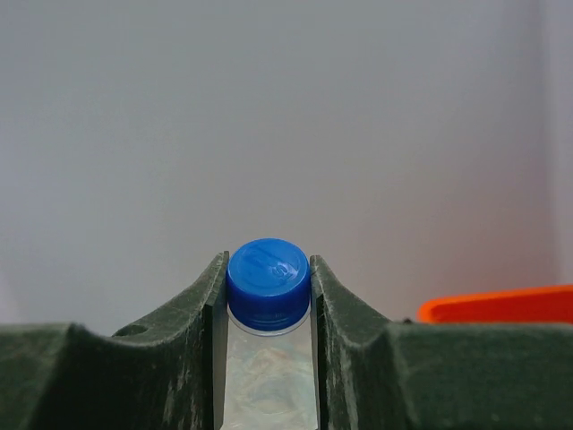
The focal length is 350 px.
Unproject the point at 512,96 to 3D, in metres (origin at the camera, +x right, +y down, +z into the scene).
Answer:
(0.335, -0.182, 0.520)

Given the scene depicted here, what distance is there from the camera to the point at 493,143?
0.54 meters

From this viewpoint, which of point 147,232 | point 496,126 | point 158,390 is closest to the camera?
point 158,390

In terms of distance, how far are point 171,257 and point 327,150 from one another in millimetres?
325

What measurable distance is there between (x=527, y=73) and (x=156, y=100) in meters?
0.56

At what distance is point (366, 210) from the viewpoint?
58.1 centimetres

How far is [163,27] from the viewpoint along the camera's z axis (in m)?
0.50

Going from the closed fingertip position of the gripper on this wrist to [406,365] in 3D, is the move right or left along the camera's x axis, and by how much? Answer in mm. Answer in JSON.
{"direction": "right", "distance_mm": 18}

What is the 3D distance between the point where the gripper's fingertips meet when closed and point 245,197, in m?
0.44

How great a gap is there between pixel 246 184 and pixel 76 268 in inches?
13.87

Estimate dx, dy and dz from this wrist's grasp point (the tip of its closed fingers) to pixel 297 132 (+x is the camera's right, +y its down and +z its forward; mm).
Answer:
(19, -152, 396)

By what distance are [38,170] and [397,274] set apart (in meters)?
0.63

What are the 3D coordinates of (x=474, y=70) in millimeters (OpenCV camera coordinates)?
(273, -217, 511)

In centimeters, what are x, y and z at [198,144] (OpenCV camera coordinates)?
(-14.4, -11.5, 55.3)

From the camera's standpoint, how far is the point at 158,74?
1.706 ft

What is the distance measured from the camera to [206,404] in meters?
0.09

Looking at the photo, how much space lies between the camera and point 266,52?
0.51 meters

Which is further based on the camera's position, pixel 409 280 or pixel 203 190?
pixel 409 280

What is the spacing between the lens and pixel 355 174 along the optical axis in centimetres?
56.3

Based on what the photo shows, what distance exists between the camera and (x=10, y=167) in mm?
574

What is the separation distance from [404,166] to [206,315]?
51.8 cm

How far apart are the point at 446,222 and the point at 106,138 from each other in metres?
0.57

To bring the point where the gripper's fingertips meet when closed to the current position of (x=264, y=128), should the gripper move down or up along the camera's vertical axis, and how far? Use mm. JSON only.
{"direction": "up", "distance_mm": 157}

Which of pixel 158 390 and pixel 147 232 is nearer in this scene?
pixel 158 390

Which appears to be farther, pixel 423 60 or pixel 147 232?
pixel 147 232

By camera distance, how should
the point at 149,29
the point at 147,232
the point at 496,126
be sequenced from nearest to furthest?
the point at 149,29
the point at 496,126
the point at 147,232

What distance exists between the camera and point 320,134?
1.790 feet
